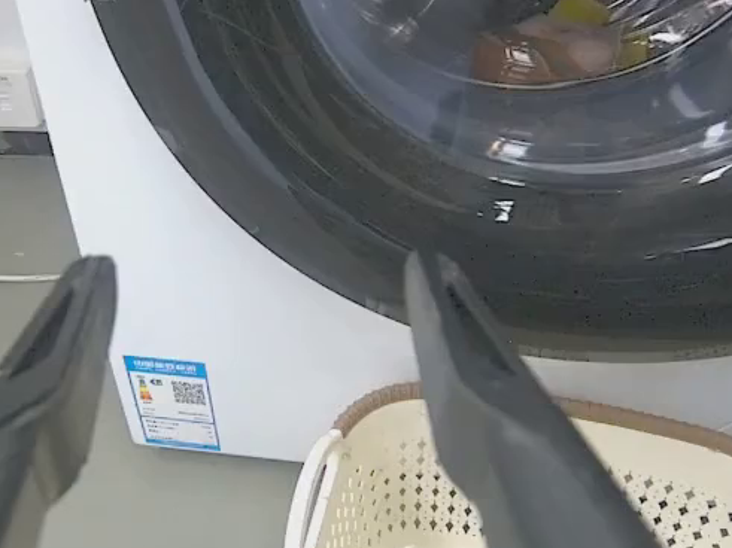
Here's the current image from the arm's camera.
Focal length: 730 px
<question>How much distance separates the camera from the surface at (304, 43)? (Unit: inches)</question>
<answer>~15.6 inches</answer>
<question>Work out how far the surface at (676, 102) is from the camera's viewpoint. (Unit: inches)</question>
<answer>~16.6 inches</answer>
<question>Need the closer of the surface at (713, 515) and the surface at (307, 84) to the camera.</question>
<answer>the surface at (307, 84)</answer>
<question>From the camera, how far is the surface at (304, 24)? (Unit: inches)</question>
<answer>~15.6 inches</answer>
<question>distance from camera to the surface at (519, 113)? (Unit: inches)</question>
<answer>~17.1 inches</answer>
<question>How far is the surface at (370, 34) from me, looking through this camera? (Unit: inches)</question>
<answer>~16.2 inches</answer>
